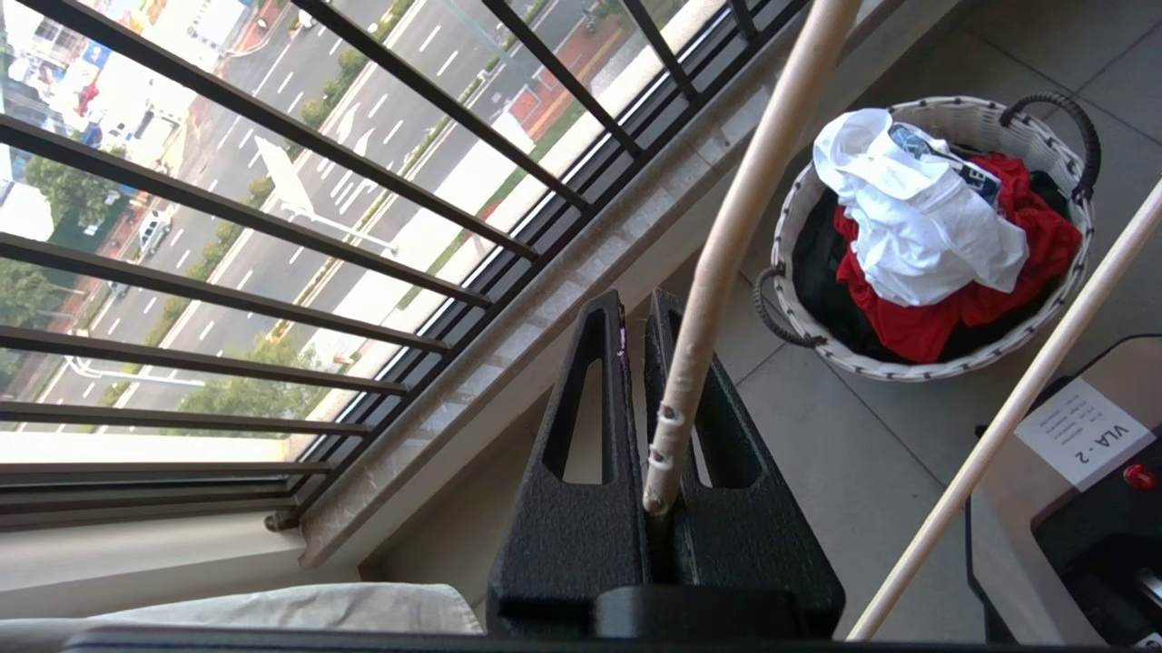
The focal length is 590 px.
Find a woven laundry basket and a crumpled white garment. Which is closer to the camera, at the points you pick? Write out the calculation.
Woven laundry basket: pixel (944, 367), depth: about 75.2 cm
Crumpled white garment: pixel (917, 218), depth: about 66.0 cm
Depths: 66.0 < 75.2
Closer to the camera: crumpled white garment
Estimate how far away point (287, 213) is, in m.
0.773
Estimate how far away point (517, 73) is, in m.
0.807
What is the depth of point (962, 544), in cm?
97.5
